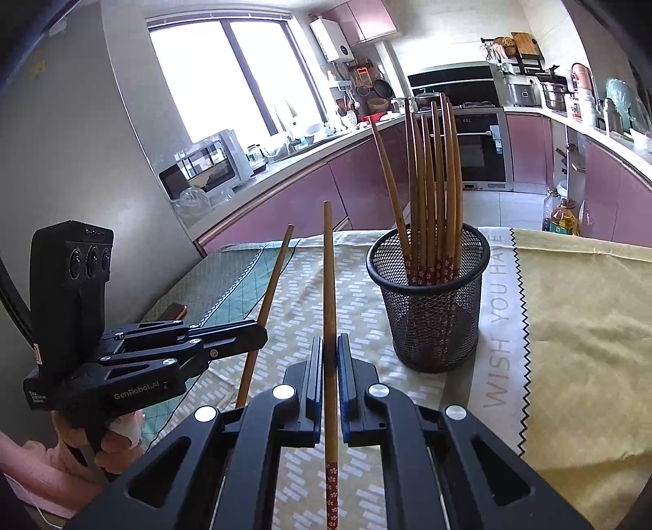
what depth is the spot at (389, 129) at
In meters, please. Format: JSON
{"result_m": 1.498}
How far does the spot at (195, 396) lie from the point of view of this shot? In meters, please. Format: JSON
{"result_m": 0.240}
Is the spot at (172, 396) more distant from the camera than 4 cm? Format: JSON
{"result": true}
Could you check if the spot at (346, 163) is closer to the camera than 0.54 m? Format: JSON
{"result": false}
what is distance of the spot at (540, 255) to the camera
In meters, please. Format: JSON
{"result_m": 0.211}
